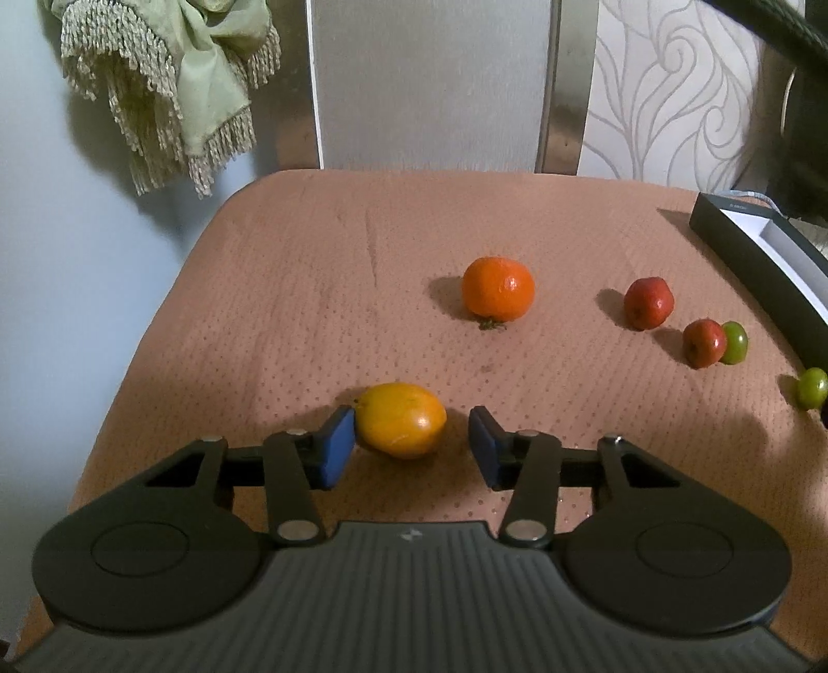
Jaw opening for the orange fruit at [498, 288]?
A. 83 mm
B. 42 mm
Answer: B. 42 mm
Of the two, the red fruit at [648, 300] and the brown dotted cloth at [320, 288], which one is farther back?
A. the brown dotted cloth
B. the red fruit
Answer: A. the brown dotted cloth
